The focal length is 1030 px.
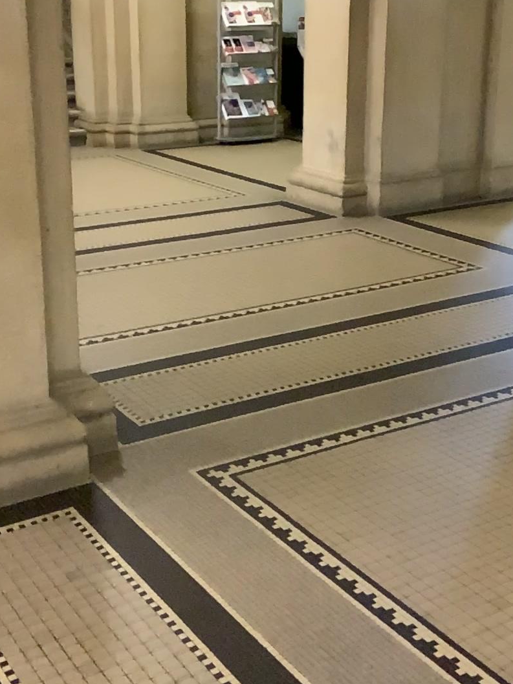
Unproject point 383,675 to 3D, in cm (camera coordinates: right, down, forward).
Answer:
(30, 79, 253)

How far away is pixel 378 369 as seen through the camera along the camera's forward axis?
176 inches

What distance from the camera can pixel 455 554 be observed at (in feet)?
10.0

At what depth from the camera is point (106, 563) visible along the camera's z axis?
299cm

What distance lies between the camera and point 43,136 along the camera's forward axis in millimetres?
3318

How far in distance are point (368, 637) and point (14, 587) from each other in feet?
3.16

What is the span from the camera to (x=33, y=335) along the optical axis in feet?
11.1

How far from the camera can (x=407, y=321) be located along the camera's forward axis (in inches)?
197

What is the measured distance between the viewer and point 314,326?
4934mm

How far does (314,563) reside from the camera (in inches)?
118

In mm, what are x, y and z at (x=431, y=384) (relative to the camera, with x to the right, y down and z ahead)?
(723, 173, 4308)

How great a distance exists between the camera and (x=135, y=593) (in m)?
2.85

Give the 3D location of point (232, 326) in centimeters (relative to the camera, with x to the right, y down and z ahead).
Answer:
(-11, -8, 492)
